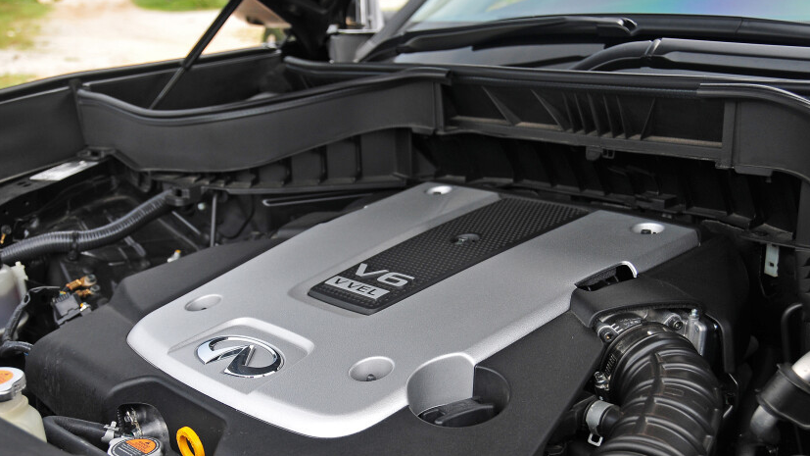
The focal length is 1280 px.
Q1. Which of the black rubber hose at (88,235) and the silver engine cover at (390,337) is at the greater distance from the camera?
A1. black rubber hose

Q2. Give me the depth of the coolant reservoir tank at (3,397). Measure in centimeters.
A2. 124.3

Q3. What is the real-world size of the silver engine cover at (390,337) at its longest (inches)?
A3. 23.8

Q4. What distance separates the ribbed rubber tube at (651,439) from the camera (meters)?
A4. 1.173

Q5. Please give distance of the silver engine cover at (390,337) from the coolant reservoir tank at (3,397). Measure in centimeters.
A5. 39.2

